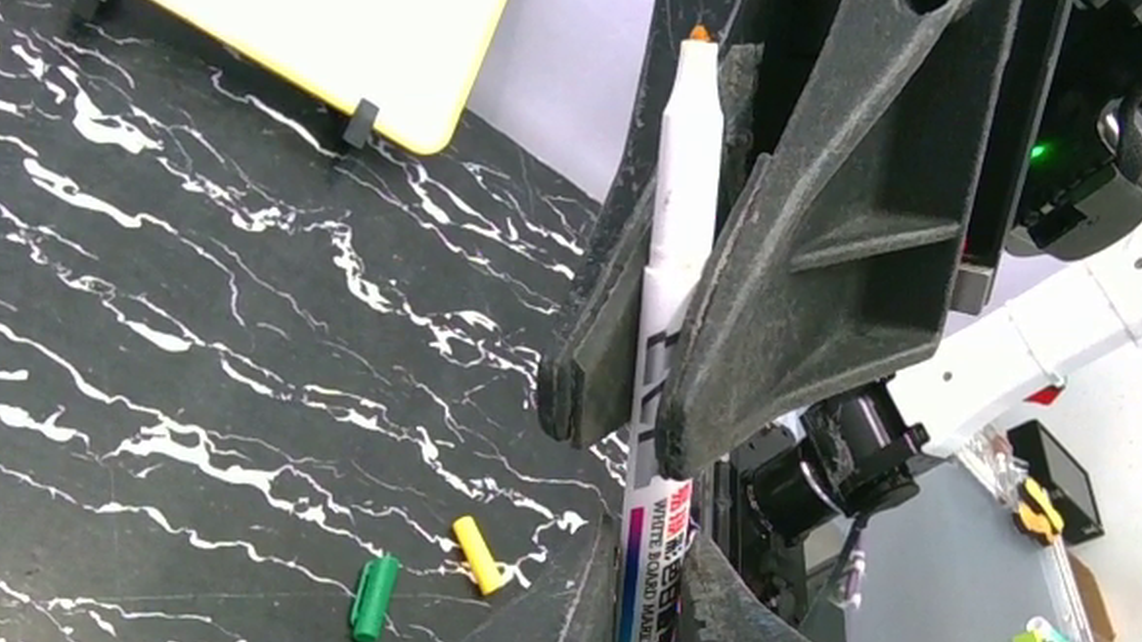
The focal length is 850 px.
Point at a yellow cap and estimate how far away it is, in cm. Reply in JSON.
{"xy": [489, 580], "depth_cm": 43.7}
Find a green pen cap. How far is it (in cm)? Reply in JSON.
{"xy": [368, 609], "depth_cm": 38.2}
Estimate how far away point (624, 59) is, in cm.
67.0
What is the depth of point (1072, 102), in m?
0.249
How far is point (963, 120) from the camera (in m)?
0.143
